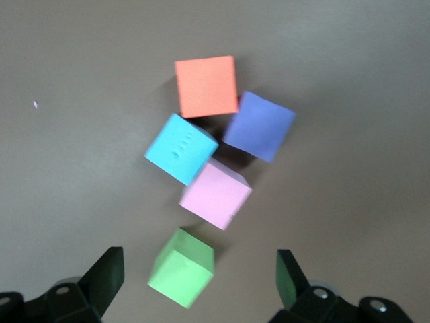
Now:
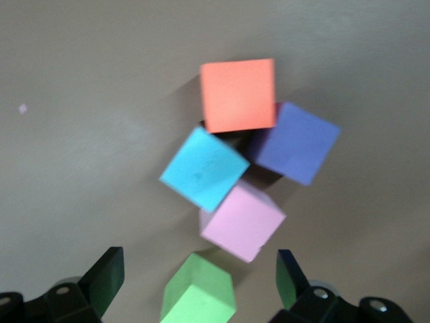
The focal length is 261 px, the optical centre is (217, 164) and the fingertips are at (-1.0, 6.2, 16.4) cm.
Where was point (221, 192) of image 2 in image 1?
[195, 168]
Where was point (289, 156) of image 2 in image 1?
[252, 136]
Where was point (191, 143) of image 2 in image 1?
[168, 126]
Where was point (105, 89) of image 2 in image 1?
[101, 86]
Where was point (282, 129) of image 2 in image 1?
[245, 114]
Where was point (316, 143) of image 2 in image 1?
[275, 125]
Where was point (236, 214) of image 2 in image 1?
[208, 187]
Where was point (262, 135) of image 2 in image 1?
[231, 121]
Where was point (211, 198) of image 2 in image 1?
[187, 173]
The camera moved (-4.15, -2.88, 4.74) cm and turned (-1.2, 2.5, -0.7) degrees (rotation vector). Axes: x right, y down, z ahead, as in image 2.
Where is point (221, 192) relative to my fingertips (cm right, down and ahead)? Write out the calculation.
In image 1: (195, 168)
Lens distortion: small
With the camera's turn undone = (195, 168) rotated by (1.2, -2.5, 0.7) degrees = (183, 162)
Parallax in x = 183 - 221 = -38 px
Pixels from centre = 183 - 217 = -34 px
Depth = (focal length * move right - pixels from centre * move ahead) / parallax = (261 * (-4.15) - (-34) * 4.74) / (-38) = (-1083.15 - (-161.16)) / (-38) = -921.99 / (-38) = 24.3 cm
Right of the camera = (x - centre x) * depth / focal length = (221 - 217) * 24.3 / 261 = 0.4 cm
Down from the camera = (y - centre y) * depth / focal length = (192 - 164) * 24.3 / 261 = 2.6 cm
From the fingertips = (right, down, depth) - fingertips = (0.4, 2.6, 24.3) - (-1.0, 6.2, 16.4) = (1.4, -3.6, 7.9) cm
Between the fingers? no
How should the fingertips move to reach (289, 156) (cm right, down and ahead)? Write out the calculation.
In image 1: (252, 136)
Lens distortion: small
With the camera's turn undone = (252, 136) rotated by (1.2, -2.5, 0.7) degrees = (241, 131)
Parallax in x = 241 - 289 = -48 px
Pixels from centre = 241 - 217 = 24 px
Depth = (focal length * move right - pixels from centre * move ahead) / parallax = (261 * (-4.15) - 24 * 4.74) / (-48) = (-1083.15 - 113.76) / (-48) = -1196.91 / (-48) = 24.9 cm
Right of the camera = (x - centre x) * depth / focal length = (289 - 217) * 24.9 / 261 = 6.9 cm
Down from the camera = (y - centre y) * depth / focal length = (156 - 164) * 24.9 / 261 = -0.8 cm
From the fingertips = (right, down, depth) - fingertips = (6.9, -0.8, 24.9) - (-1.0, 6.2, 16.4) = (7.9, -7.0, 8.5) cm
Between the fingers? no
